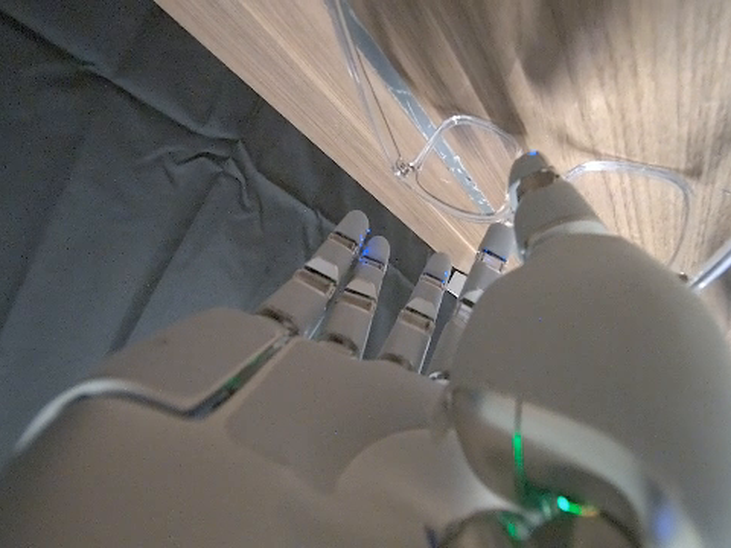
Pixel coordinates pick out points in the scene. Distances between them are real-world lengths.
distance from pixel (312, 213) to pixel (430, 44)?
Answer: 13.8 inches.
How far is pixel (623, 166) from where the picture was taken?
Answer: 5.2 inches.
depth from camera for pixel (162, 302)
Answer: 16.7 inches.
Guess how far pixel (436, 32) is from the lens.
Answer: 5.4 inches.
